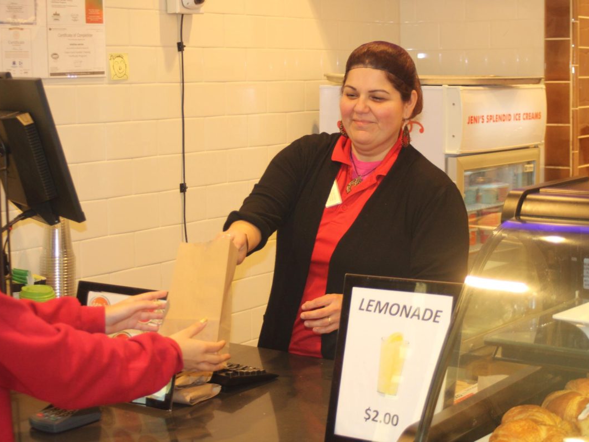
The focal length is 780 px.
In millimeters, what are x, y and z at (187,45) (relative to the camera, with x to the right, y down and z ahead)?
(-497, -821, 3642)

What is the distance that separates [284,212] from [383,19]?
9.22ft

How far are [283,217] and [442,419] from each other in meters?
1.16

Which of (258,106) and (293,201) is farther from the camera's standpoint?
(258,106)

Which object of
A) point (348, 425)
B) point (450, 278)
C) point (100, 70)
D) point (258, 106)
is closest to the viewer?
point (348, 425)

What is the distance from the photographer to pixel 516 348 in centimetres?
149

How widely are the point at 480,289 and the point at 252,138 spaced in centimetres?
273

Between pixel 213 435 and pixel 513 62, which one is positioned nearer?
pixel 213 435

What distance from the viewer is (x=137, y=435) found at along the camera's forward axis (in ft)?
5.29

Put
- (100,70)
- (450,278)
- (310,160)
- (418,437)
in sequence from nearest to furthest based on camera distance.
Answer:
1. (418,437)
2. (450,278)
3. (310,160)
4. (100,70)

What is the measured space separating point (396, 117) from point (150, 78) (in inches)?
61.4

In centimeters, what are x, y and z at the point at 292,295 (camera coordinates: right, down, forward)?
(-1, 22, 231)

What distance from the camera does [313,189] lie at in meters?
2.39

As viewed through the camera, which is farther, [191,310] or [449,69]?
[449,69]

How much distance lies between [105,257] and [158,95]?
0.77 metres

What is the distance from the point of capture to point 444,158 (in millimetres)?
3785

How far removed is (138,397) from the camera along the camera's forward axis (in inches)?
59.8

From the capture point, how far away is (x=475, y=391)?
143cm

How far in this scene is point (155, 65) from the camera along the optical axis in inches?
138

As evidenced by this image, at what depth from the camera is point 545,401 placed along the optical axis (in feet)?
4.77

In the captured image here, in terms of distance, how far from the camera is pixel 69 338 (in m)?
1.41

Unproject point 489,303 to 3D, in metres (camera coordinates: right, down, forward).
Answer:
(0.37, 0.15, 1.46)

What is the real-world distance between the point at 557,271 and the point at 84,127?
222cm
